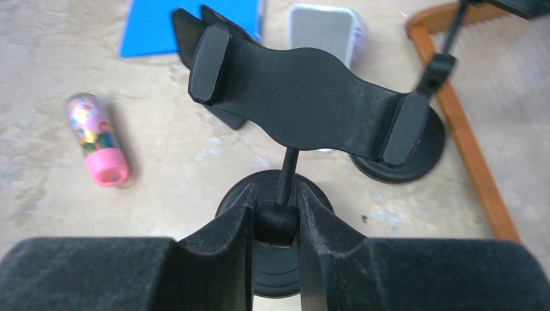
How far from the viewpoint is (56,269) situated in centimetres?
3.2

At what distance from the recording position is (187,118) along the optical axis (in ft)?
1.265

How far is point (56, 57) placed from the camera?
456 millimetres

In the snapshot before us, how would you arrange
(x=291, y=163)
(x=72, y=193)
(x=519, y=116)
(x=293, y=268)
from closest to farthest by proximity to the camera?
1. (x=291, y=163)
2. (x=293, y=268)
3. (x=519, y=116)
4. (x=72, y=193)

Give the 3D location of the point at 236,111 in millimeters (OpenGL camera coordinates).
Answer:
(-16, 18, -103)

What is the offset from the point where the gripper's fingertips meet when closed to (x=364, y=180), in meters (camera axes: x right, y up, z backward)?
(0.100, -0.008, -0.179)

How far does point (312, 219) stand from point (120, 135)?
1.265 feet

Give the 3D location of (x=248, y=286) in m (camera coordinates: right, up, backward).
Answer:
(-0.011, -0.046, -0.102)

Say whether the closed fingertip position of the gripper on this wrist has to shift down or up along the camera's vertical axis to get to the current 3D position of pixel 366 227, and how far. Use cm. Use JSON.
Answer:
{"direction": "down", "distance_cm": 6.0}

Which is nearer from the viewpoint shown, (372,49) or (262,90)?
(262,90)

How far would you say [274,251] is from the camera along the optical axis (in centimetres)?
24.9

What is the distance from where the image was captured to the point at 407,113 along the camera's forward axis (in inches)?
3.54

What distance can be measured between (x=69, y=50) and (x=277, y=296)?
1.650 feet

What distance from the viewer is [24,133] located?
0.420 m

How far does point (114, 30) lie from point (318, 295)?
1.755ft

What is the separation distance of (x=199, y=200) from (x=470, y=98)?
1.156 ft

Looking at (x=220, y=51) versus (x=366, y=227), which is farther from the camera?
(x=366, y=227)

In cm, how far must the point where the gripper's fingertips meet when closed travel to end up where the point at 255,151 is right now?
21.2

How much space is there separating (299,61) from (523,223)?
32.8cm

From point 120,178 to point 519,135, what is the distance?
0.479 m

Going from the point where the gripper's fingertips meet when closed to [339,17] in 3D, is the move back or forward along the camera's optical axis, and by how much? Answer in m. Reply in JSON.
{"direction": "forward", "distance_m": 0.107}

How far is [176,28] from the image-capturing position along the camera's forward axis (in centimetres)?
31.2

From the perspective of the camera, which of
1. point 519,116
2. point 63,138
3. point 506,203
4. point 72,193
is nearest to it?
point 506,203

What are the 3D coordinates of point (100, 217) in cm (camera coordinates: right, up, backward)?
(-23.3, -7.4, -36.2)

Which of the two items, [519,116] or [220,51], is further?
[519,116]

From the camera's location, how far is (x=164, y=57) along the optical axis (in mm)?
423

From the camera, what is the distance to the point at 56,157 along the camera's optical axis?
399 mm
